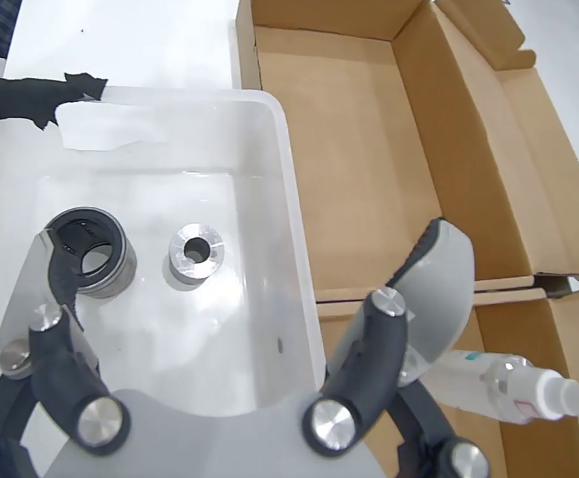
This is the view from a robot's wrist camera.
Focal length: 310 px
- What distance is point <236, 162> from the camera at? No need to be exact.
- 27 centimetres.
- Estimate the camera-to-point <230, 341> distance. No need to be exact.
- 25 centimetres.
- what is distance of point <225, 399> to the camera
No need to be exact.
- 24 centimetres.
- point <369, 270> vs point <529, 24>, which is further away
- Point <529, 24>.
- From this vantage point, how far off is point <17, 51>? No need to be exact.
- 24 centimetres.
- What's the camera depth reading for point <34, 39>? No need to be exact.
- 25 centimetres.
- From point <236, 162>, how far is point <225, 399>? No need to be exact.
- 19 centimetres.
